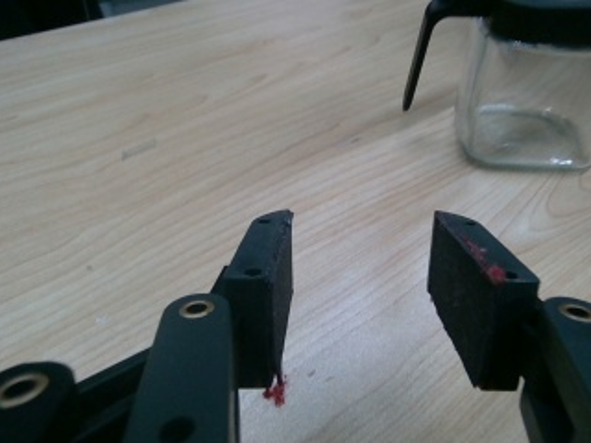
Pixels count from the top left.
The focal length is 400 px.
Depth to the jar at pixel (542, 91), please. Reply in plain English.
Roughly 6.9 inches from the viewpoint.

Depth to pixel (458, 274), please. Reply in plain English.
Roughly 3.3 inches from the viewpoint.

Depth to pixel (65, 355), please. Reply in plain English.
Roughly 6.0 inches from the viewpoint.

Depth to pixel (342, 336), please. Reply in plain English.
Roughly 5.8 inches from the viewpoint.

Depth to pixel (80, 353), please. Reply in plain English.
Roughly 6.0 inches from the viewpoint.

Depth to pixel (128, 120), please. Reply in plain English.
Roughly 10.9 inches from the viewpoint.

